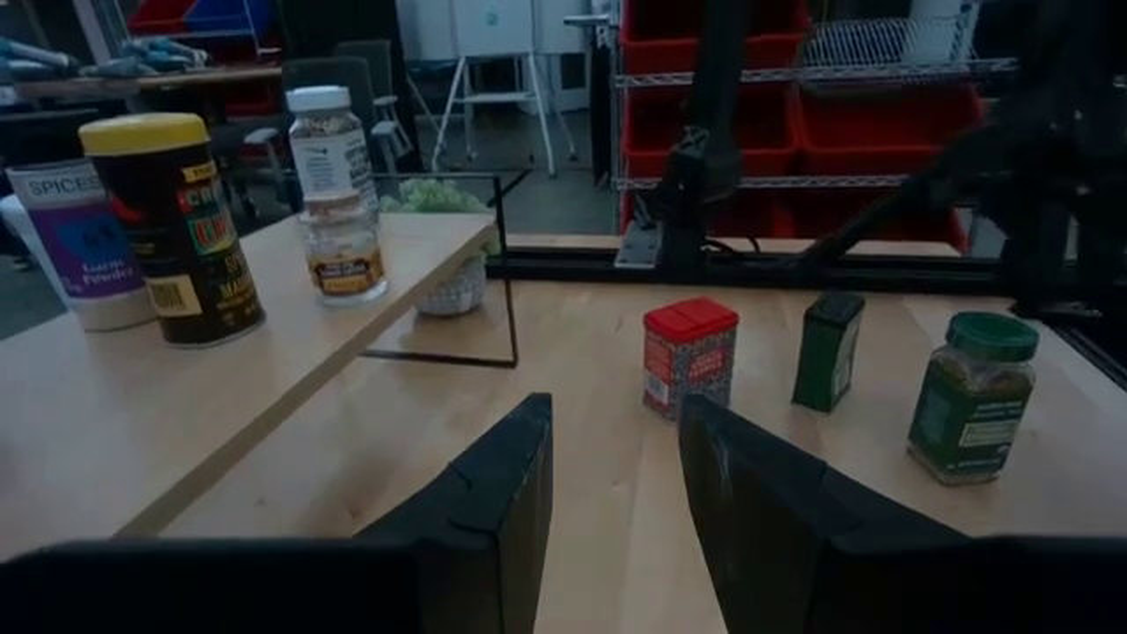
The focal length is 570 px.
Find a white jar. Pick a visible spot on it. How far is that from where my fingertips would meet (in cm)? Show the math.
Where the fingertips would meet: pixel (620, 421), depth ≈ 11.0 cm
White jar: pixel (326, 131), depth ≈ 41.7 cm
Ahead = object depth - fingertip depth = 41.7 - 11.0 = 30.7 cm
Right of the fingertips ≈ -18.7 cm
Down from the fingertips ≈ -15.9 cm
Total distance = √(ahead² + right² + down²) = √(30.7² + (-18.7)² + (-15.9)²) = 39.3 cm
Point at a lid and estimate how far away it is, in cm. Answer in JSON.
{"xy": [995, 337], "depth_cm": 33.3}
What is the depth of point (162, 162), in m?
0.252
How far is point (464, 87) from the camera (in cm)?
511.8
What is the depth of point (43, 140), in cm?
26.9
